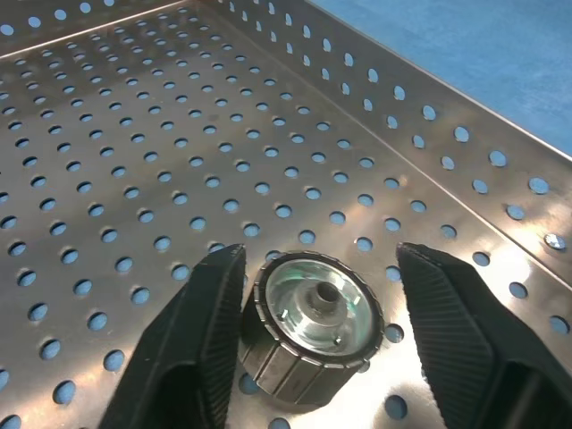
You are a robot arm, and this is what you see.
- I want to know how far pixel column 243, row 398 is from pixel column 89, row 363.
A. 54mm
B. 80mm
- A
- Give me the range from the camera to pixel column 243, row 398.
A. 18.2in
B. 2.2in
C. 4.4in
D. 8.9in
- C
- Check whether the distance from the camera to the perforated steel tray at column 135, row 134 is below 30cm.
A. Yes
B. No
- A
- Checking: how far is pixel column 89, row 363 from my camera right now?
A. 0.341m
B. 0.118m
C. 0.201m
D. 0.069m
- B
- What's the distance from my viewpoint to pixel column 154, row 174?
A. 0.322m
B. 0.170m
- B
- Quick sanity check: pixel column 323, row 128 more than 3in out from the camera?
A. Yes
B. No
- A
